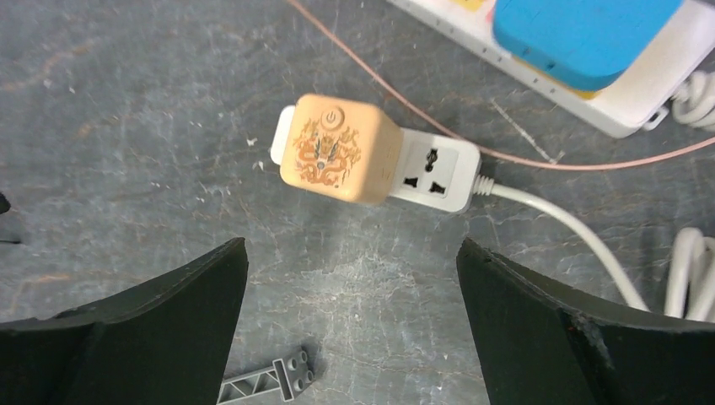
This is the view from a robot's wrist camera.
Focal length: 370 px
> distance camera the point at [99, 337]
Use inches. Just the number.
2.5
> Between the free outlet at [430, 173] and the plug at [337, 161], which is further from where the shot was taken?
free outlet
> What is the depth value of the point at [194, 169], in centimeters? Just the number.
35.9
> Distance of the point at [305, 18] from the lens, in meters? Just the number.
0.328
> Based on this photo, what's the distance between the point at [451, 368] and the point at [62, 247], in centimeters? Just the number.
43.9
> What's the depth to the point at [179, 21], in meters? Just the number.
0.379
